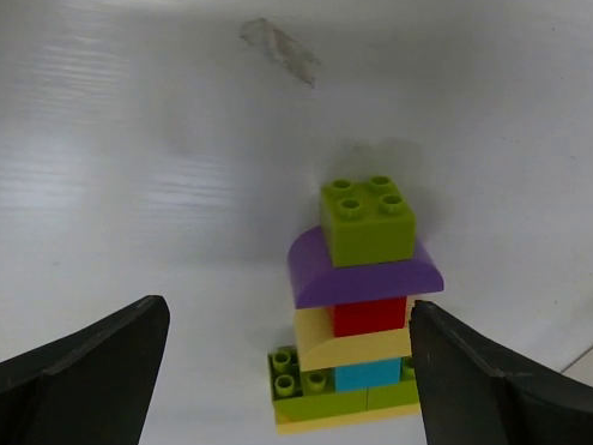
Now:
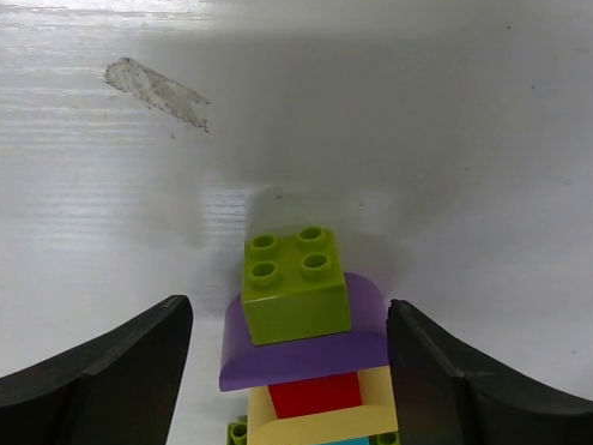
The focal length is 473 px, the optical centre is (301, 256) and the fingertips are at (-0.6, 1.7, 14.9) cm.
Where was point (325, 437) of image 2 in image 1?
[366, 356]
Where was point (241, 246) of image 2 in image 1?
[319, 187]
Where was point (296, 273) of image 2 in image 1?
[375, 208]
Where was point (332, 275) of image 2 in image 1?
[404, 211]
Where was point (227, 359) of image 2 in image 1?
[308, 280]
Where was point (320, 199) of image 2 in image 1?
[388, 153]
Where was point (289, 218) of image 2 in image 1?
[360, 167]
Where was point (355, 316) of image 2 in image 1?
[416, 247]
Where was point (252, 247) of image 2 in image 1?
[332, 188]
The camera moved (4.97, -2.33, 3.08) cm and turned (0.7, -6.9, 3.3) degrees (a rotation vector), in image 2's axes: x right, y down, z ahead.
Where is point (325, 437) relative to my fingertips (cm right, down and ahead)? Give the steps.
Match in image 1: (366, 356)
Lens distortion: small
Without the rotation = (366, 356) rotated by (-0.7, 6.9, -3.3) degrees = (432, 359)
Shift in x = 432 - 325 = 107 px
Pixels from centre = 432 - 301 = 131 px
Depth = (focal length * move right - pixels from centre * move ahead) / shift = (473 * 4.97 - 131 * 3.08) / 107 = (2350.81 - 403.48) / 107 = 1947.33 / 107 = 18.2 cm
Right of the camera = (x - centre x) * depth / focal length = (325 - 301) * 18.2 / 473 = 0.9 cm
Down from the camera = (y - centre y) * depth / focal length = (437 - 256) * 18.2 / 473 = 7.0 cm
Offset = (right, down, depth) - fingertips = (0.9, 7.0, 18.2) - (-0.6, 1.7, 14.9) = (1.5, 5.3, 3.3) cm
Is that point where the fingertips would close? no
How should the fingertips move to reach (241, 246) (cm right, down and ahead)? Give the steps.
Match in image 1: (319, 187)
Lens distortion: small
Without the rotation = (319, 187) rotated by (-0.7, 6.9, -3.3) degrees = (373, 190)
Shift in x = 373 - 241 = 132 px
Pixels from centre = 373 - 301 = 72 px
Depth = (focal length * move right - pixels from centre * move ahead) / shift = (473 * 4.97 - 72 * 3.08) / 132 = (2350.81 - 221.76) / 132 = 2129.05 / 132 = 16.1 cm
Right of the camera = (x - centre x) * depth / focal length = (241 - 301) * 16.1 / 473 = -2.0 cm
Down from the camera = (y - centre y) * depth / focal length = (246 - 256) * 16.1 / 473 = -0.3 cm
Offset = (right, down, depth) - fingertips = (-2.0, -0.3, 16.1) - (-0.6, 1.7, 14.9) = (-1.4, -2.0, 1.2) cm
Is that point where the fingertips would close? no
